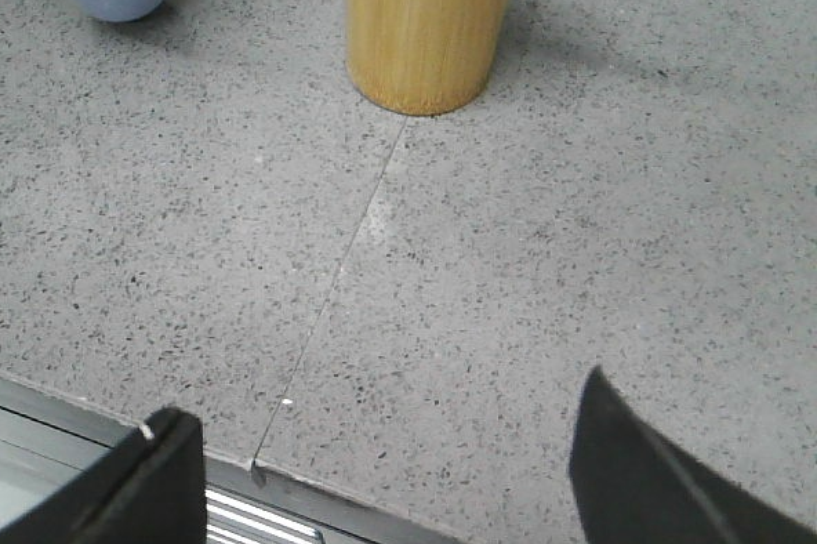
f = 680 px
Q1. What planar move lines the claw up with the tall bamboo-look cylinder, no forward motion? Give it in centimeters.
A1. To point right at the tall bamboo-look cylinder, I need to shift 2.0 centimeters right and 7.1 centimeters up.

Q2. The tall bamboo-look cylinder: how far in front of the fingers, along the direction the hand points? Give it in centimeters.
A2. Measured along the approach axis, the fingertips are short of the tall bamboo-look cylinder by 22.6 centimeters.

